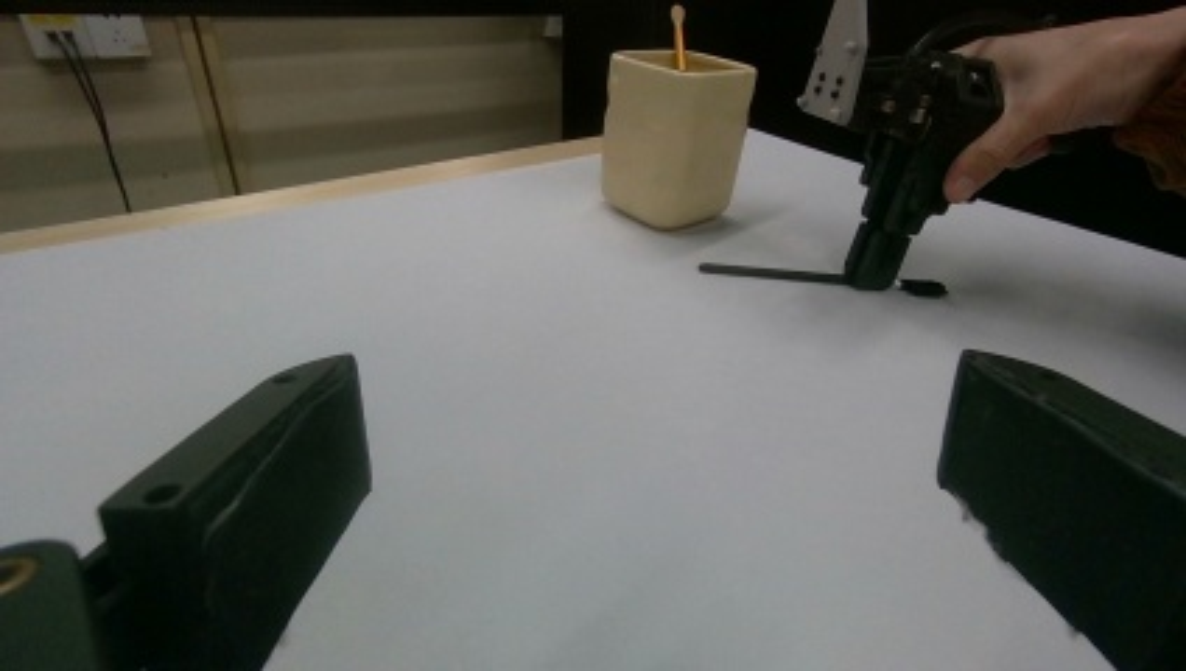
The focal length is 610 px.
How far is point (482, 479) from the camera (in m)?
0.231
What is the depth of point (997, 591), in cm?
20.7
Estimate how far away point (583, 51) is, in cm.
133.2
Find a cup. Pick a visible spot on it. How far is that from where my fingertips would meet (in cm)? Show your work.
Where the fingertips would meet: pixel (649, 370), depth ~ 11.2 cm
Cup: pixel (678, 116), depth ~ 39.2 cm
Ahead = object depth - fingertip depth = 39.2 - 11.2 = 28.0 cm
Right of the fingertips ~ 4.6 cm
Down from the fingertips ~ -14.9 cm
Straight-line distance = sqrt(ahead**2 + right**2 + down**2) = sqrt(28.0**2 + 4.6**2 + (-14.9)**2) = 32.0 cm
